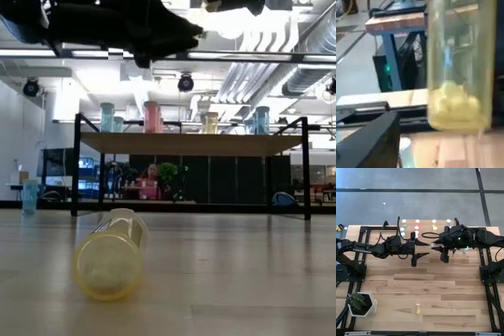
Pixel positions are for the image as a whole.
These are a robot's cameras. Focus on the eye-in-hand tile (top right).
How far does the camera sit from the spot at pixel (370, 45) (m)?
=> 3.86m
Compute the depth of the yellow medicine bottle at (462, 37) in camera coordinates. Answer in m.
=> 0.11m
What's the camera depth reading for the spot at pixel (432, 89) (m)?
=> 0.11m
Estimate the camera's range to the spot at pixel (348, 91). Answer in m.
=> 2.75m
What's the distance from my viewpoint to the spot at pixel (444, 151) (m)?
=> 0.52m
From this vantage point, how far off is the spot at pixel (351, 19) (m)?
=> 5.27m
Camera distance of the spot at pixel (414, 9) (m)?
=> 1.62m
Looking at this photo, what's the depth of the spot at pixel (366, 88) (m)?
=> 2.74m
